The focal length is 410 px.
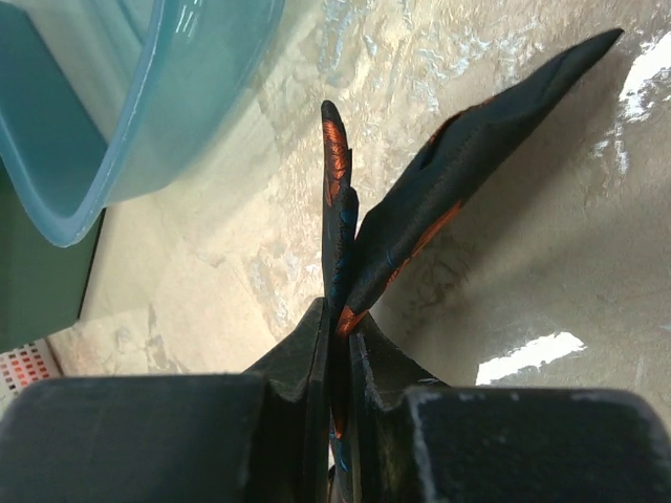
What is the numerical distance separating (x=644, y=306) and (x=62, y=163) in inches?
12.95

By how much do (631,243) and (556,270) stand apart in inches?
0.95

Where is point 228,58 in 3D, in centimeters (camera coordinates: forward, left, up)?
(22.3, 6.3, 10.9)

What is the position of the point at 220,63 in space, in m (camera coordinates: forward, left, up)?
(0.228, 0.068, 0.108)

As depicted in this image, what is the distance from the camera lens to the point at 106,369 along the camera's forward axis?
0.478 metres

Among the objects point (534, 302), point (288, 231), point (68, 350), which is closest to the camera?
point (534, 302)

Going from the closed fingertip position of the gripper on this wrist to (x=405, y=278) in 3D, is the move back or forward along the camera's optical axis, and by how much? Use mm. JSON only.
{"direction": "forward", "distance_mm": 35}

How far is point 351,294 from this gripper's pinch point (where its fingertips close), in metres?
0.047

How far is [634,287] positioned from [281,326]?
0.180 meters

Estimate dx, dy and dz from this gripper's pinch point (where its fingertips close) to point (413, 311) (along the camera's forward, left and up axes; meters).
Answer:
(0.037, -0.033, -0.006)

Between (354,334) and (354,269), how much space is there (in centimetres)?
1.8

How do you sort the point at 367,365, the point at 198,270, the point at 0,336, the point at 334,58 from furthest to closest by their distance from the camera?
the point at 0,336, the point at 198,270, the point at 334,58, the point at 367,365

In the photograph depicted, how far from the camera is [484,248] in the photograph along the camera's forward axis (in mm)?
159

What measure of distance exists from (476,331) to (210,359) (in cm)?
21.9

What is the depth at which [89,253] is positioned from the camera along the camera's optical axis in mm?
403

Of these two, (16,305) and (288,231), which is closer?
(288,231)

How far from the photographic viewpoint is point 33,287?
38.3 centimetres

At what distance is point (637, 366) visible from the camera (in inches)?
5.32

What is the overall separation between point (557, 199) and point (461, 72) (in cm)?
5.7

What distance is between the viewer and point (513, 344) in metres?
0.160

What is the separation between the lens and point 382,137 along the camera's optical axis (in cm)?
17.6

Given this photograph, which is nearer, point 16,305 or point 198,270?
point 198,270

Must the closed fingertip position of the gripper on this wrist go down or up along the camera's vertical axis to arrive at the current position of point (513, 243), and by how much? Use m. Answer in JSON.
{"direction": "up", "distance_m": 0.023}

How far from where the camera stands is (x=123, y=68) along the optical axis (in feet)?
0.958

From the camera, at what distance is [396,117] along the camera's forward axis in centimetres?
16.9

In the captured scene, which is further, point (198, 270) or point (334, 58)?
point (198, 270)

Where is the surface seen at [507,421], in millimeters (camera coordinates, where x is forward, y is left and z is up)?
(32, -13, -13)
